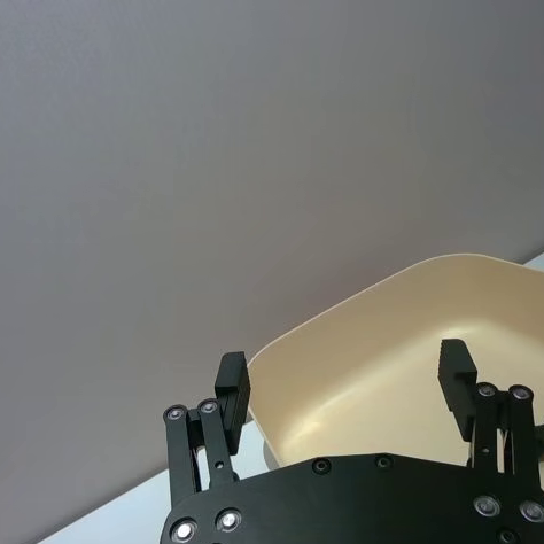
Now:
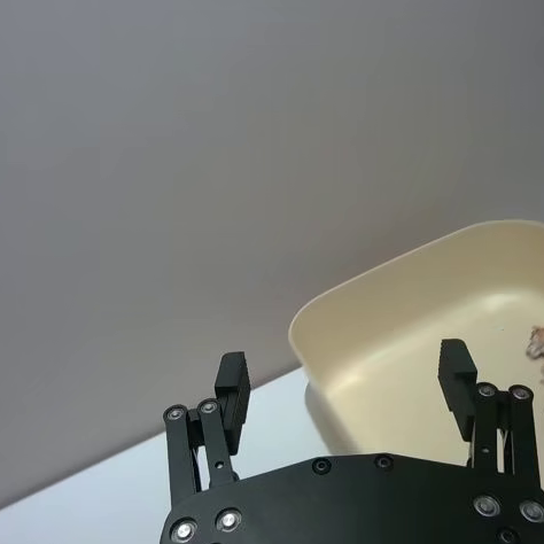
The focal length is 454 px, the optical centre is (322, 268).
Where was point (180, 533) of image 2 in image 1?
on the gripper
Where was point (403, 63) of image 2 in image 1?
[343, 109]
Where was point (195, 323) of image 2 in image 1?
[145, 378]
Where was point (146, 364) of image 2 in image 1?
[92, 427]
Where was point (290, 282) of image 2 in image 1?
[244, 330]
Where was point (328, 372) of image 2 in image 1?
[286, 420]
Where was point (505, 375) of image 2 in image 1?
hidden
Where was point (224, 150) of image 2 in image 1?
[167, 201]
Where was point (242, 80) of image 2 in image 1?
[183, 131]
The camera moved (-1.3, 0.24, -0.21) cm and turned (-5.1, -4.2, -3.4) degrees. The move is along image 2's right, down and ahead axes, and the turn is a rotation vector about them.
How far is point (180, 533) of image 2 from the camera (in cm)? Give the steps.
Same point in image 1: it moves with the camera, so can't triangulate
Depth by eye ≈ 10.9 cm
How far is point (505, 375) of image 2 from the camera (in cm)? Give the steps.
Same point in image 1: hidden, so can't triangulate
Depth by eye ≈ 35.5 cm
